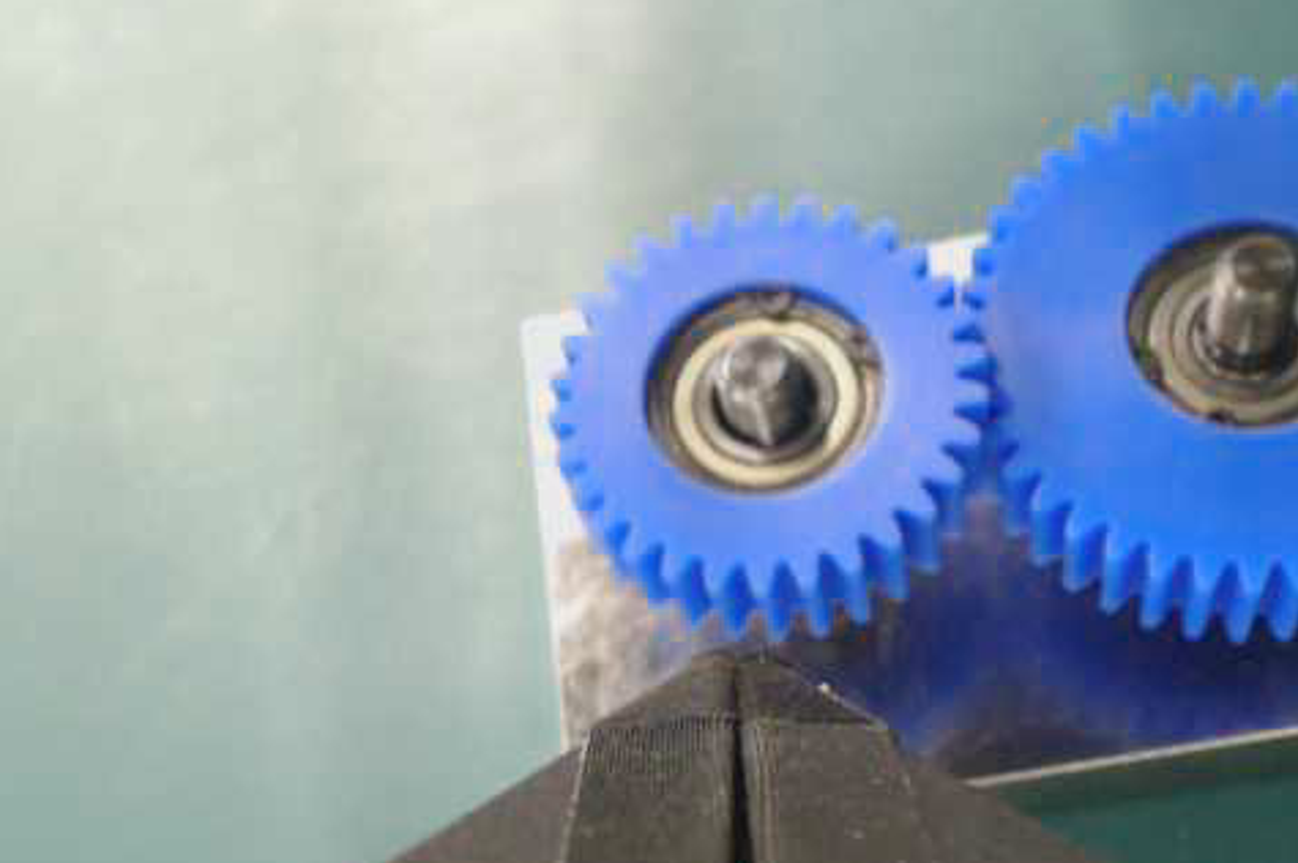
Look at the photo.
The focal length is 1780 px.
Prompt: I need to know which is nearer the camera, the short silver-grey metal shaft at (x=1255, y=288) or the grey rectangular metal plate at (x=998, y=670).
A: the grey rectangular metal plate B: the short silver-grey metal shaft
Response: B

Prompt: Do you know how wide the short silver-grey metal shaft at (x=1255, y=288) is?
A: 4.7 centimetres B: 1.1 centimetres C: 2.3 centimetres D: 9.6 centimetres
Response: B

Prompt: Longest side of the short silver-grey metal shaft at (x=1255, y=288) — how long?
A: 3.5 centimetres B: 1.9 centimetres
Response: B

